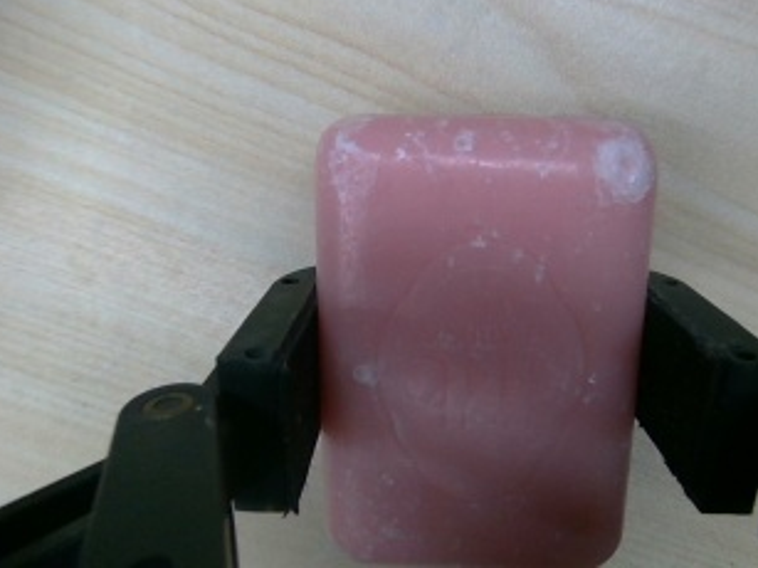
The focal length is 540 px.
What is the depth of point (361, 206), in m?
0.076
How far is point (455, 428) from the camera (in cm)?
8.1
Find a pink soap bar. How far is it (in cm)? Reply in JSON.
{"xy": [487, 211], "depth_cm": 7.4}
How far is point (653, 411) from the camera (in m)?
0.083
